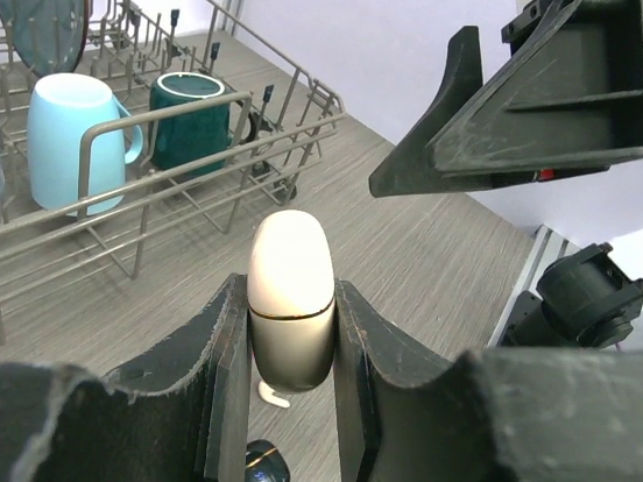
<question>Which one's nearer, point <41, 160> or point <191, 373>?</question>
<answer>Point <191, 373></answer>
<question>How much distance separates the camera from point <203, 267>? A rough figure will do.</question>
<answer>47 centimeters</answer>
<question>What's the distance to point <282, 25> from the camera position? A rough figure will do.</question>
<answer>87 centimeters</answer>
<question>Of point <357, 429> and point <481, 236>, which sits deeper in the scene?</question>
<answer>Point <481, 236></answer>
<question>How far back from the lens is point <23, 463>? A rough figure will do.</question>
<answer>3 centimeters</answer>
<question>Please give distance of point <41, 160> from point <357, 429>. A rough figure will do.</question>
<answer>38 centimeters</answer>
